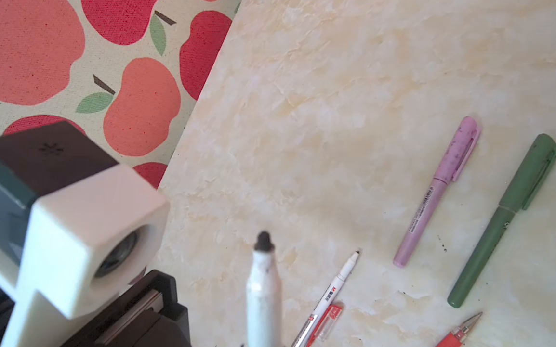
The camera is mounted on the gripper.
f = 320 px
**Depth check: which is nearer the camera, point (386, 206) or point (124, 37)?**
point (386, 206)

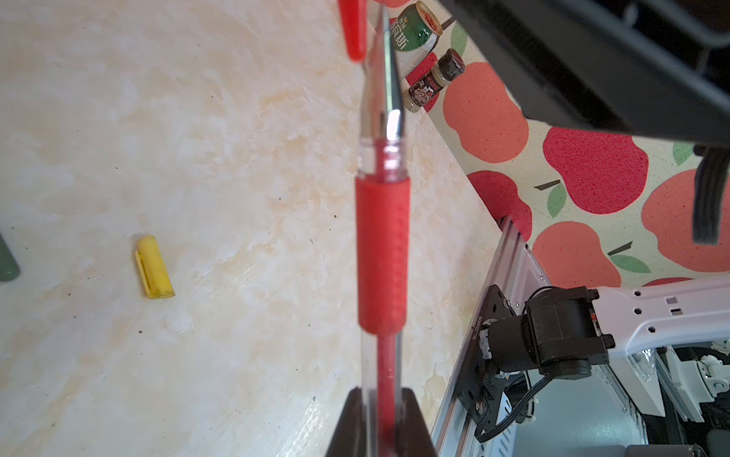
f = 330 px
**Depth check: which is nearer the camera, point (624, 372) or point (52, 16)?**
point (52, 16)

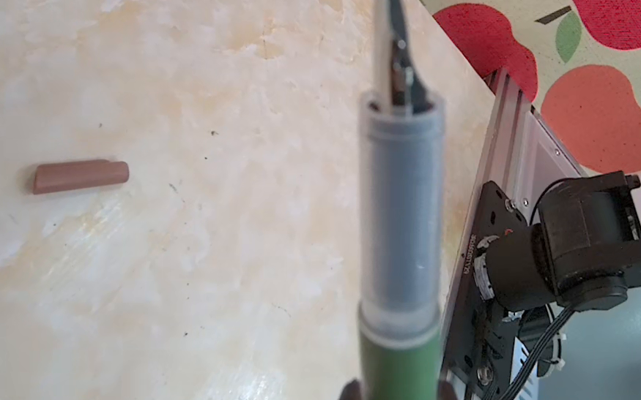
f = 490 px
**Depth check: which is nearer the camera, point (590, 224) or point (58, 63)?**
point (58, 63)

